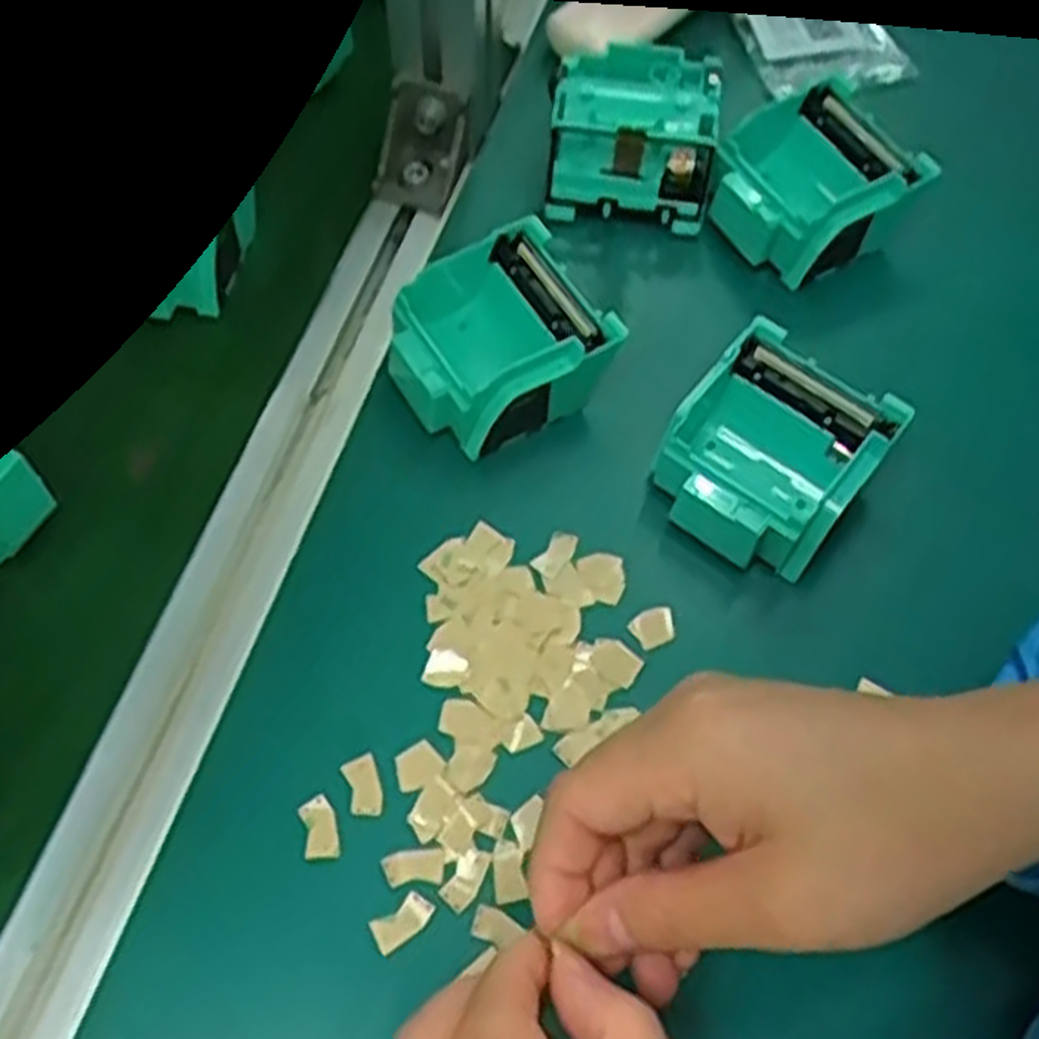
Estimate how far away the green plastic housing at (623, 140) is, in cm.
49.4
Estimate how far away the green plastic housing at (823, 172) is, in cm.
48.2
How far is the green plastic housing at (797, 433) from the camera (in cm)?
42.5
